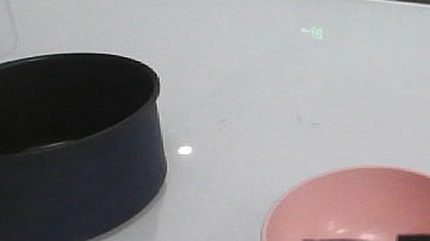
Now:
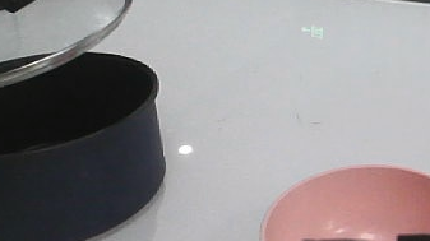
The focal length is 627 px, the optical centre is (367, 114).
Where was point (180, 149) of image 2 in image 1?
[180, 150]
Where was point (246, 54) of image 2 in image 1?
[247, 54]
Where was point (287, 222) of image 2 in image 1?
[288, 223]
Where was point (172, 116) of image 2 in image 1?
[173, 117]
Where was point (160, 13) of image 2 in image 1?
[160, 14]
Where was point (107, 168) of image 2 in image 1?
[108, 169]
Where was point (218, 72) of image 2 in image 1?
[219, 72]
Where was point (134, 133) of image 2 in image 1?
[135, 133]
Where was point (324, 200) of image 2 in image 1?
[325, 201]
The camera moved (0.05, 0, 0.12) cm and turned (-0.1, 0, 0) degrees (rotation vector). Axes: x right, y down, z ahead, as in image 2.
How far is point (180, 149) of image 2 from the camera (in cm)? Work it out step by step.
In image 1: (180, 150)
Lens distortion: small
With the camera's turn undone = (180, 150) rotated by (0.1, 0, 0) degrees = (180, 149)
Disparity in x = 180 − 180 = 0 px, too small to triangulate
Depth by eye ≈ 56.8 cm
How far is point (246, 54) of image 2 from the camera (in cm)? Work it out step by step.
In image 1: (247, 54)
Lens distortion: small
With the camera's turn undone = (247, 54) rotated by (0.1, 0, 0) degrees = (247, 53)
Disparity in x = 247 − 246 = 1 px, too small to triangulate
Depth by eye ≈ 76.7 cm
